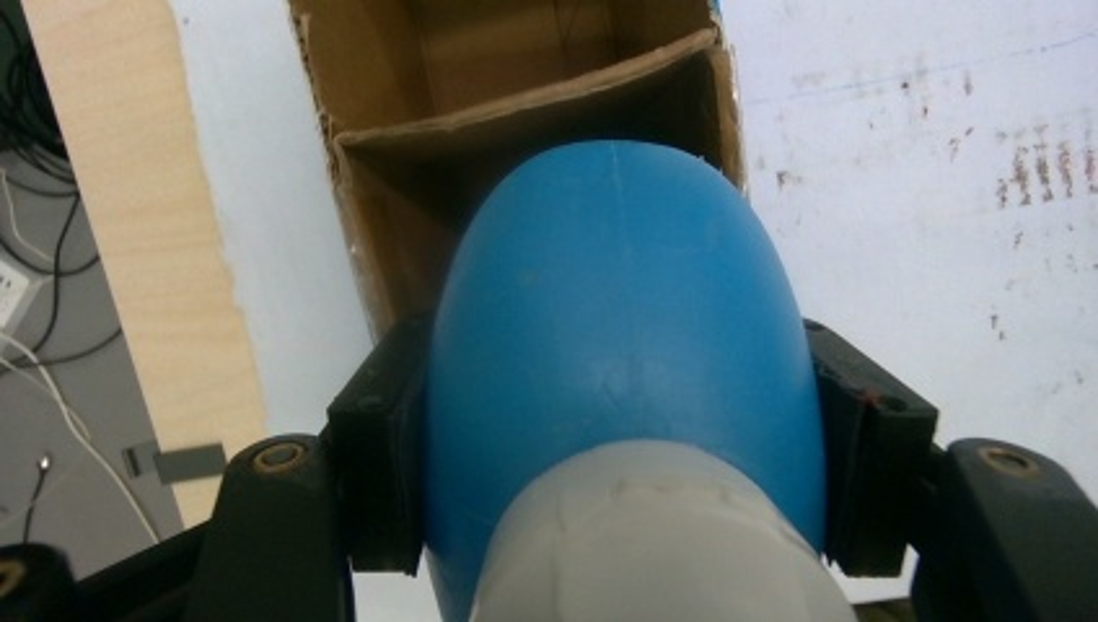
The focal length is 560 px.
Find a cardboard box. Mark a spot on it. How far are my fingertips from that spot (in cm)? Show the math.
Where the fingertips would meet: at (600, 345), depth ≈ 11.2 cm
Cardboard box: at (459, 84), depth ≈ 29.3 cm
Ahead = object depth − fingertip depth = 29.3 − 11.2 = 18.1 cm
Right of the fingertips ≈ -5.6 cm
Down from the fingertips ≈ -12.6 cm
Straight-line distance = √(ahead² + right² + down²) = √(18.1² + (-5.6)² + (-12.6)²) = 22.8 cm
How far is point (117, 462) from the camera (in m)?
1.08
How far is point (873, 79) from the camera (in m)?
0.29
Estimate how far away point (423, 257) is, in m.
0.20
